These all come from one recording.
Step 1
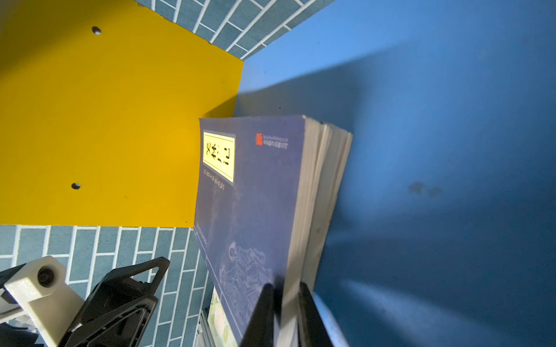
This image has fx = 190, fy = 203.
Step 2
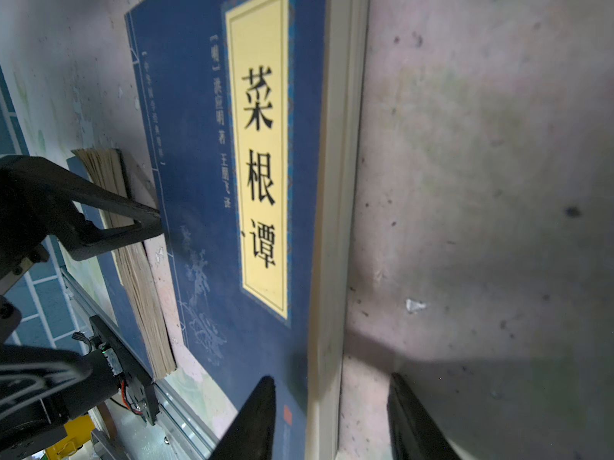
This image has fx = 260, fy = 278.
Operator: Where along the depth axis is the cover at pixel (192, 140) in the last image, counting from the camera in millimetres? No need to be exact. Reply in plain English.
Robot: 126 millimeters from the camera.
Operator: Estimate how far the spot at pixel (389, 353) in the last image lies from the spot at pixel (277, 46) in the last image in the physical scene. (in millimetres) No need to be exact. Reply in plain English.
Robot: Looks like 100 millimeters.
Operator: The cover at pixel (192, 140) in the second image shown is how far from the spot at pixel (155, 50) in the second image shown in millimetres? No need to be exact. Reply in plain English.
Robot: Roughly 46 millimeters in a straight line.
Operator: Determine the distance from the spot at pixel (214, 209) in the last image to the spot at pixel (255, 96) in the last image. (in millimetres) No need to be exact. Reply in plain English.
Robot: Estimated: 55 millimeters.
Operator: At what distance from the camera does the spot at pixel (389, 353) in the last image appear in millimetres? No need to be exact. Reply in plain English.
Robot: The camera is 90 millimeters from the spot at pixel (389, 353) in the last image.
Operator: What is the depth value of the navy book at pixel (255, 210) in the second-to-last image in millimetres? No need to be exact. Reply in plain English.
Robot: 109 millimeters or so.
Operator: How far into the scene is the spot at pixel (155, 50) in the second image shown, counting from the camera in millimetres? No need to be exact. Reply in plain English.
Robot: I'd estimate 133 millimeters.
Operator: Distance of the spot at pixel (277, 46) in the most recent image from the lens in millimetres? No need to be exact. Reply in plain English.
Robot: Depth: 80 millimeters.
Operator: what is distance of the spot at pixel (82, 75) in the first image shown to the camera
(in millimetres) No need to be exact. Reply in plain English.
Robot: Around 166 millimeters.
